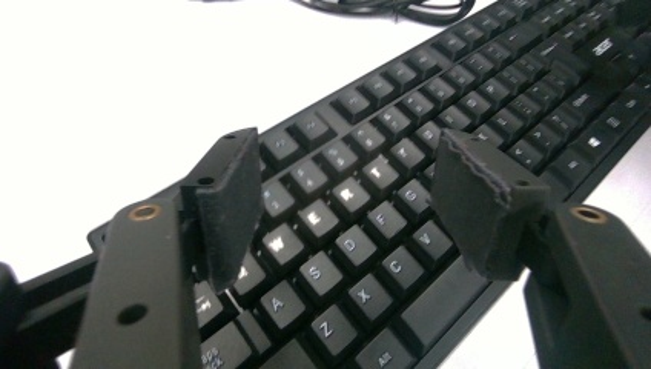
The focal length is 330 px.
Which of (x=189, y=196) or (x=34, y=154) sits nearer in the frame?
(x=189, y=196)

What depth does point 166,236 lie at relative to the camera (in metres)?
0.07

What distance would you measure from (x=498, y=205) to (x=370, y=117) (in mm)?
109

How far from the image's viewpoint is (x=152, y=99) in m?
0.20

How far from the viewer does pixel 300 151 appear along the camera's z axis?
0.16m

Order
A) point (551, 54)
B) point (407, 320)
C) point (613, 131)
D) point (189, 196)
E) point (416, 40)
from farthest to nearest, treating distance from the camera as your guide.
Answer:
1. point (416, 40)
2. point (551, 54)
3. point (613, 131)
4. point (407, 320)
5. point (189, 196)

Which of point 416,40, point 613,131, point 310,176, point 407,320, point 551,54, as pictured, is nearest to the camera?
point 407,320

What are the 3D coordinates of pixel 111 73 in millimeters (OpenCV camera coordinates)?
(-131, -68, 202)

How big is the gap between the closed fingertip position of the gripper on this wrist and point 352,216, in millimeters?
44

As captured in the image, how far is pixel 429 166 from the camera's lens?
0.556 feet

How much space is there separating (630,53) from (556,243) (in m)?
0.25

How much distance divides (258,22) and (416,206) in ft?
0.59

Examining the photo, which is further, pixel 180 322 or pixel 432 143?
pixel 432 143

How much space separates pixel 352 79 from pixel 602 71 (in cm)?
16.4

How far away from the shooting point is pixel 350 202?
149mm

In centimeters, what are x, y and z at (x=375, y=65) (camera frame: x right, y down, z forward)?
(3.4, -8.1, 22.8)

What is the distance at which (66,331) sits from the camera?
0.211 feet

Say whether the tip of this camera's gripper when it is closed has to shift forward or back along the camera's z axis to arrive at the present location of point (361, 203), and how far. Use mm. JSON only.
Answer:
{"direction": "forward", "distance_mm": 42}

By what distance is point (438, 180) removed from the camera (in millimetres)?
107

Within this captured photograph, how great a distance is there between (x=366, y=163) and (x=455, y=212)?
0.07 metres

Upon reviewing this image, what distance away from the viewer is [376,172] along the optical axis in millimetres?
158

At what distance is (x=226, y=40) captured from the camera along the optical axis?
0.743ft

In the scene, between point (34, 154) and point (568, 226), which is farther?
point (34, 154)

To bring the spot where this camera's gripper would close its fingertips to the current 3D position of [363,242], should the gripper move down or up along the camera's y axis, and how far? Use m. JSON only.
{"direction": "down", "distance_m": 0.029}

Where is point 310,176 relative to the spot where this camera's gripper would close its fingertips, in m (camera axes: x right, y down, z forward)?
(-0.012, 0.001, 0.046)

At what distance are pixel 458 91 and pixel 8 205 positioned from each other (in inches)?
9.35

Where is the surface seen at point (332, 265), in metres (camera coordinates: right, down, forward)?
(0.003, 0.033, 0.135)
